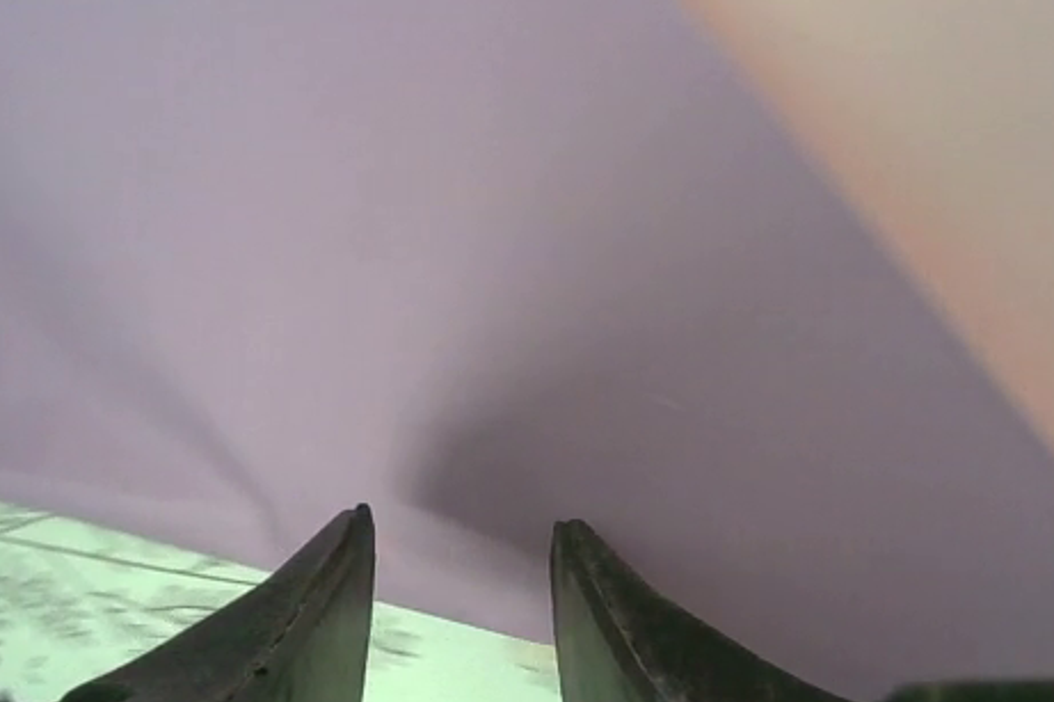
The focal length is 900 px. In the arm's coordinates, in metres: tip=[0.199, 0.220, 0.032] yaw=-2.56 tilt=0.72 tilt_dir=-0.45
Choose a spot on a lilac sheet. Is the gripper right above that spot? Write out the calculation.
Lilac sheet: at (234, 209)
Going straight down, the gripper lands at: (507, 498)
Gap right in the image ~ -0.056 m
Gap up in the image ~ 0.053 m
Image right, in the arm's axes = (cos(yaw), sin(yaw)) = (cos(-2.56), sin(-2.56)) = (-0.836, -0.549)
Image up, in the arm's axes = (-sin(yaw), cos(yaw)) = (0.549, -0.836)
Move = gap right * image right + gap up * image up = -0.056 * (-0.836, -0.549) + 0.053 * (0.549, -0.836) = (0.076, -0.014) m
Goal = tip + move = (0.199, 0.220) + (0.076, -0.014) = (0.275, 0.206) m
Length of the move = sqrt(0.076**2 + (-0.014)**2) = 0.077 m
Lined up (within 0.02 m)? 0.077 >= 0.02, so no
